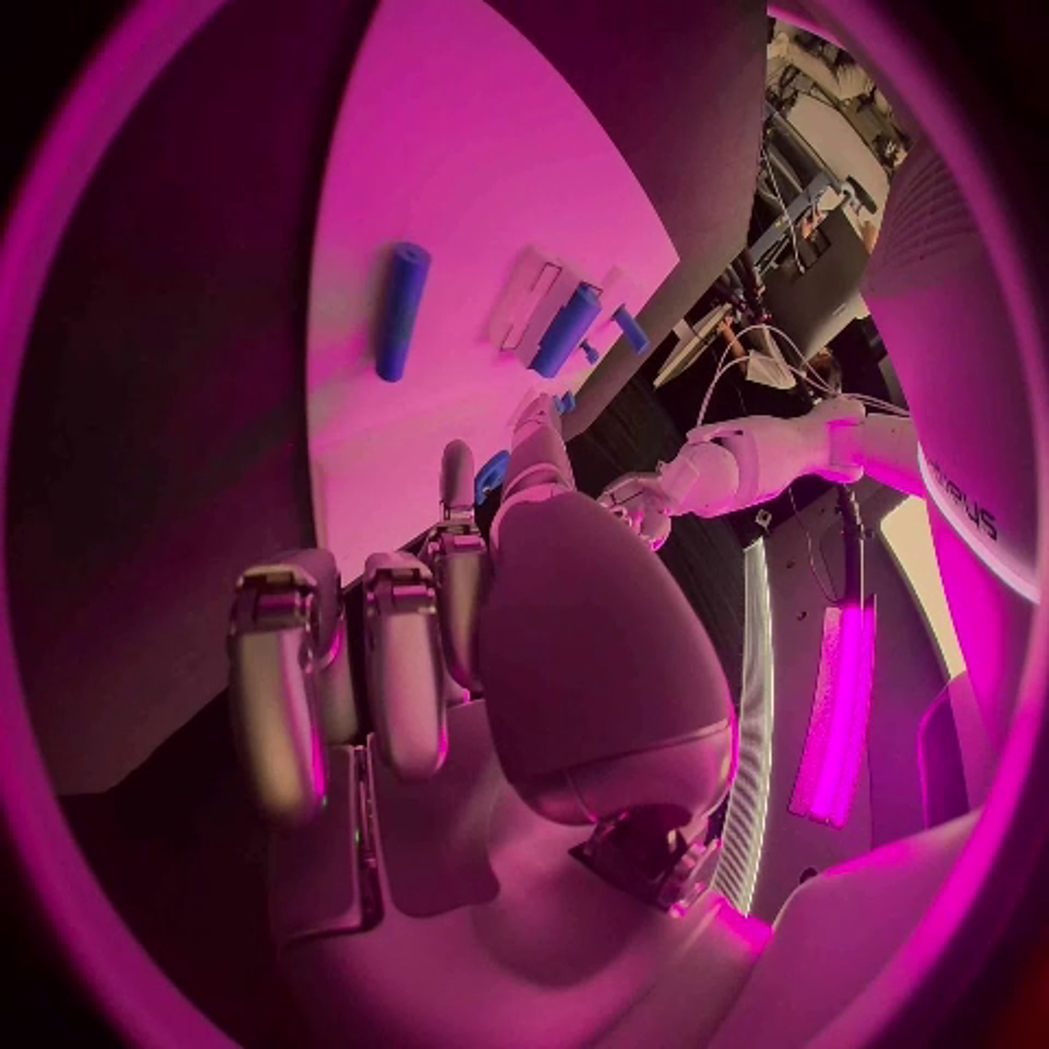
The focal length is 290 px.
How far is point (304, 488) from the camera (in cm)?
15.0
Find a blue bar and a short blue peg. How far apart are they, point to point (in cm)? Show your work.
Blue bar: at (567, 328), depth: about 17.7 cm
Short blue peg: at (401, 307), depth: about 9.3 cm
Difference in the image plane: about 8.6 cm
Depth difference = 17.7 - 9.3 = 8.4 cm
Distance = sqrt(difference in the image plane^2 + depth difference^2) = sqrt(8.6^2 + 8.4^2) = 12.0 cm
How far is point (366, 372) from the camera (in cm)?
12.2
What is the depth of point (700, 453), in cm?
35.7
